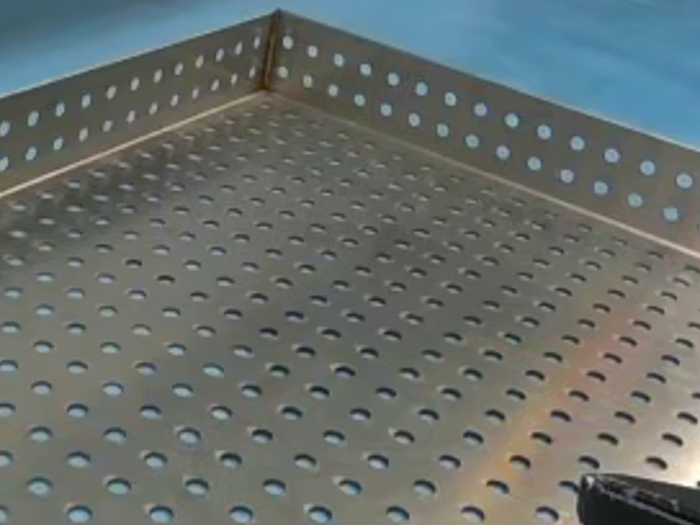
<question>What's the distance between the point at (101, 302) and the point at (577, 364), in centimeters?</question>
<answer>approx 15.6 centimeters</answer>
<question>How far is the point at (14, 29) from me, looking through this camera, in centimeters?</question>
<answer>That's 56.6 centimeters.</answer>
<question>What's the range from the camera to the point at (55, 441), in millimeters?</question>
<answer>Roughly 270 millimeters from the viewpoint.</answer>
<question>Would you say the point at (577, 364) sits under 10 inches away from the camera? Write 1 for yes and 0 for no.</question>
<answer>0</answer>
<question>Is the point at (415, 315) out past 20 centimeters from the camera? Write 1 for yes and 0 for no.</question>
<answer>1</answer>
